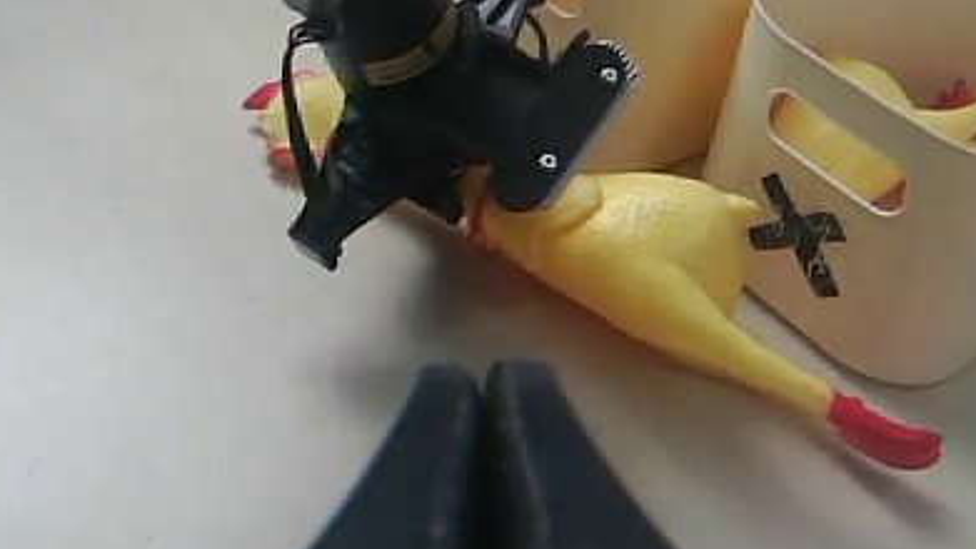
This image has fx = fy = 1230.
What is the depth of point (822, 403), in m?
0.501
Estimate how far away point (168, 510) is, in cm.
46.4
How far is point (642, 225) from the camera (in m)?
0.546
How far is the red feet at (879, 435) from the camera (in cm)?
52.3
